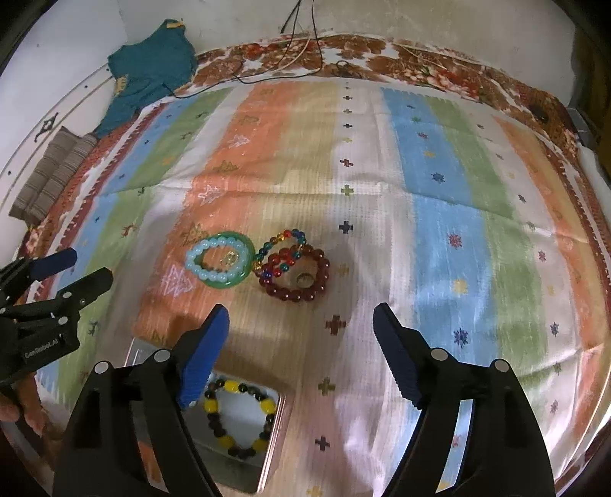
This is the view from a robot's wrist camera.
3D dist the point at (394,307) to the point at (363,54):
30 inches.
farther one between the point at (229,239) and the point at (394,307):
The point at (229,239).
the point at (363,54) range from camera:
21 inches.
